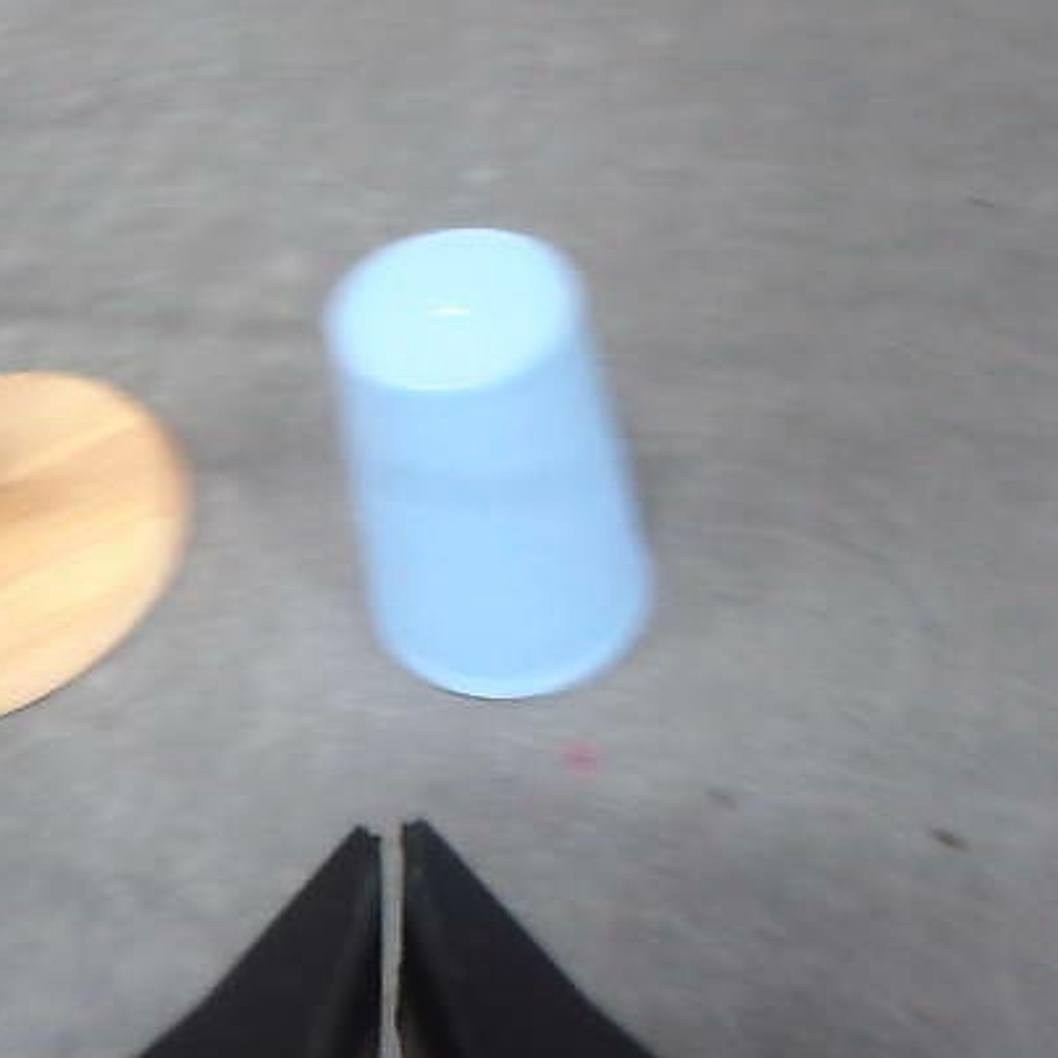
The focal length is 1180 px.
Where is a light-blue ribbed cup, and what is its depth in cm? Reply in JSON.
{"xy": [497, 518], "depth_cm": 28.6}
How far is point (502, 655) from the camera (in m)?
0.32
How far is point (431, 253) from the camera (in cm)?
28.7
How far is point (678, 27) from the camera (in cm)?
52.1
